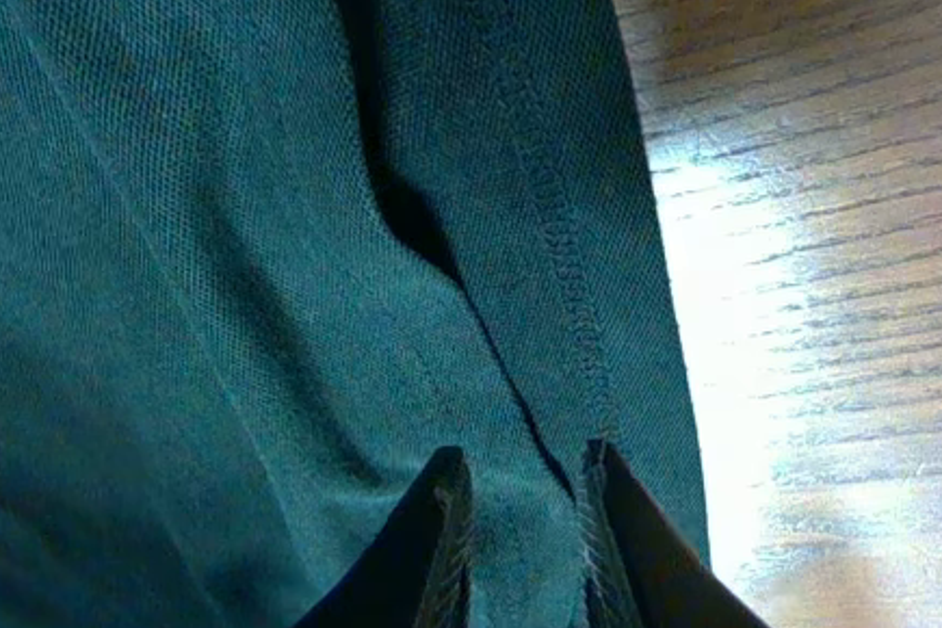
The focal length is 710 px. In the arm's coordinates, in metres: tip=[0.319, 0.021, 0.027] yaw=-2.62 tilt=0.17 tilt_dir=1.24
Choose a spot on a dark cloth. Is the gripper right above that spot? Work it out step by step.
Dark cloth: at (250, 243)
Where the gripper would land: (547, 325)
Error right in the image ≈ -0.052 m
Error up in the image ≈ 0.015 m
Image right, in the arm's axes = (cos(yaw), sin(yaw)) = (cos(-2.62), sin(-2.62)) = (-0.867, -0.498)
Image up, in the arm's axes = (-sin(yaw), cos(yaw)) = (0.498, -0.867)
Move = error right × image right + error up × image up = -0.052 × (-0.867, -0.498) + 0.015 × (0.498, -0.867) = (0.053, 0.013) m
Target = tip + move = (0.319, 0.021) + (0.053, 0.013) = (0.372, 0.034) m
Length of the move = √(0.053² + 0.013²) = 0.055 m
Lined up (within 0.02 m)? 0.055 ≥ 0.02, so no
